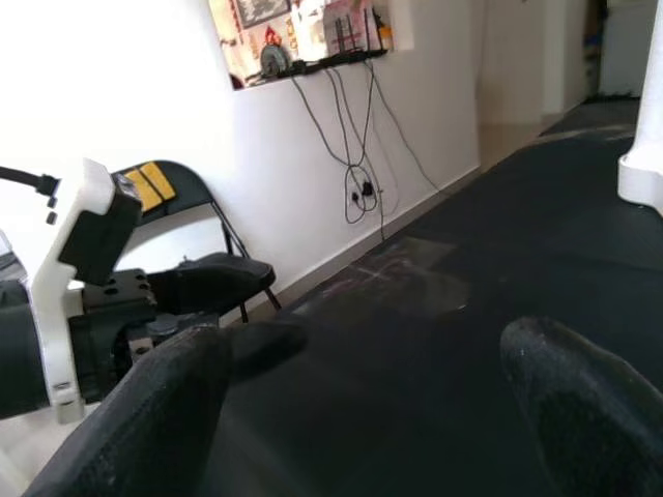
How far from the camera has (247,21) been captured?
4.089 ft

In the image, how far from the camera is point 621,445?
6.6 cm

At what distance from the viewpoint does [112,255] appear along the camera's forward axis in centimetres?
16.3

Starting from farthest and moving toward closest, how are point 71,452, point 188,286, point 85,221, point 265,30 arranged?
1. point 265,30
2. point 188,286
3. point 85,221
4. point 71,452

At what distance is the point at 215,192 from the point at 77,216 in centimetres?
122.2

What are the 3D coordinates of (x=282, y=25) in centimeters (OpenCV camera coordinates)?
(-15.4, -70.3, 132.0)

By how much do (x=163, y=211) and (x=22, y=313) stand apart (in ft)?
3.44

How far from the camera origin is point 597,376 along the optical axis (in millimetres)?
73

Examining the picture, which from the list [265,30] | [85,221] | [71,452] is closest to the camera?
[71,452]

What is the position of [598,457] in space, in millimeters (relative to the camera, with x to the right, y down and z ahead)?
(45, 35, 70)

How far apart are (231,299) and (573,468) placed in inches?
7.28

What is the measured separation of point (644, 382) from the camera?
0.07 metres

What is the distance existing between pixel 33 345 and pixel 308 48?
143.0 cm

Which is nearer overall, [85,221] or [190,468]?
[190,468]

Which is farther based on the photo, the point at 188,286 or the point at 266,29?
the point at 266,29

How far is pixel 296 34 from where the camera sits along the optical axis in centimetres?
136.3

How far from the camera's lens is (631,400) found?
0.220 ft

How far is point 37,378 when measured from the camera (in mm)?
161

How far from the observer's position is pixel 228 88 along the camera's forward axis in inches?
49.71

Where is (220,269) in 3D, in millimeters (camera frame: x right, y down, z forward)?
(-61, 13, 231)

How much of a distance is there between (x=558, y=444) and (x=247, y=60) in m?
1.38

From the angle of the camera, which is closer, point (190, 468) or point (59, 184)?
point (190, 468)

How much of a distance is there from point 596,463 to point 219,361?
2.83 inches
